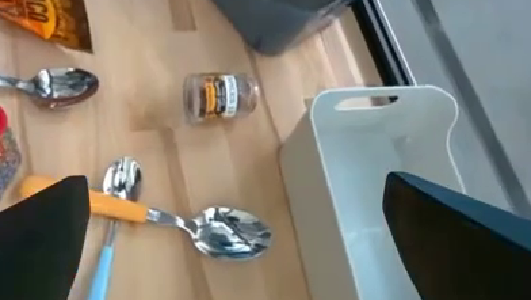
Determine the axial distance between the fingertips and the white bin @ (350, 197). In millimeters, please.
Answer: 248 millimeters
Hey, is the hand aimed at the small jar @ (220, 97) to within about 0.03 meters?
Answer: No
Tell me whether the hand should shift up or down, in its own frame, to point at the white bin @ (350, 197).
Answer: Down
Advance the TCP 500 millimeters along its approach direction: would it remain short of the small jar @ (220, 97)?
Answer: No
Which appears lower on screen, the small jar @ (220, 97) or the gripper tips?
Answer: The gripper tips
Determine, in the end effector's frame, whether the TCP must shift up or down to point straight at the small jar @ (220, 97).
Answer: Down
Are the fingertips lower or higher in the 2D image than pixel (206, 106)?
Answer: Lower
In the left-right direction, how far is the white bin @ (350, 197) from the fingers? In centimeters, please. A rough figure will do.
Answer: 12 centimeters to the right
